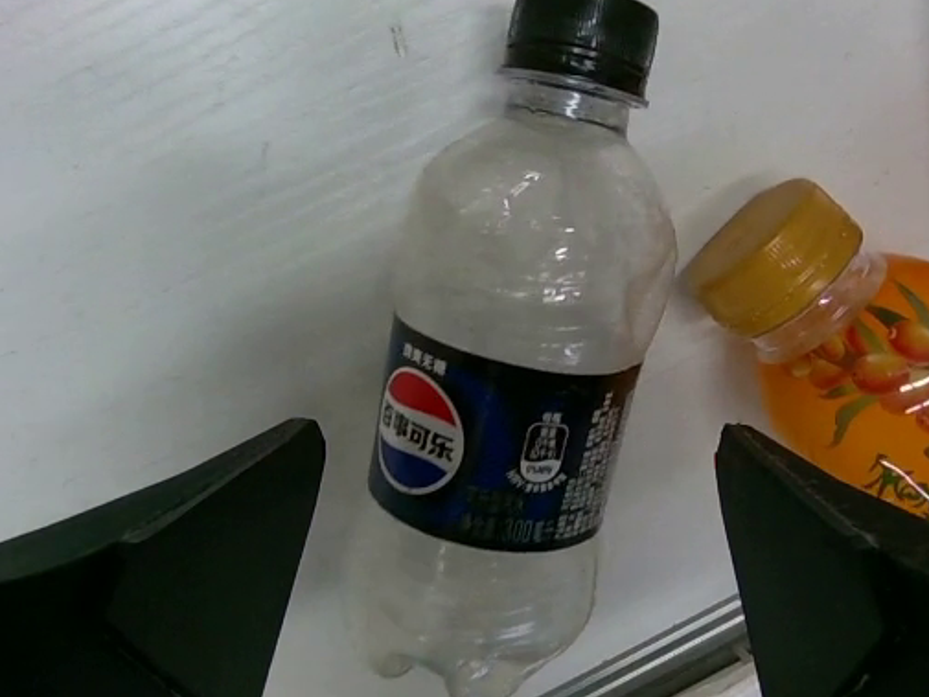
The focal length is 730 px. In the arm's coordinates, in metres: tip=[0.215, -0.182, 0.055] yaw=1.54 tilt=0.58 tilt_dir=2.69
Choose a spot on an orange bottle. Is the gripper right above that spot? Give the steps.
Orange bottle: pixel (906, 388)
Spot straight below the gripper: (515, 439)
Offset right in the picture ≈ 0.085 m
Offset up in the picture ≈ 0.007 m
Picture right, in the arm's axes = (cos(yaw), sin(yaw)) = (cos(1.54), sin(1.54)) = (0.031, 1.000)
Picture up, in the arm's axes = (-sin(yaw), cos(yaw)) = (-1.000, 0.031)
Move = offset right × picture right + offset up × picture up = 0.085 × (0.031, 1.000) + 0.007 × (-1.000, 0.031) = (-0.004, 0.085) m
Target = tip + move = (0.215, -0.182) + (-0.004, 0.085) = (0.211, -0.097) m
Length of the move = √((-0.004)² + 0.085²) = 0.085 m
Lined up (within 0.02 m)? 0.085 ≥ 0.02, so no
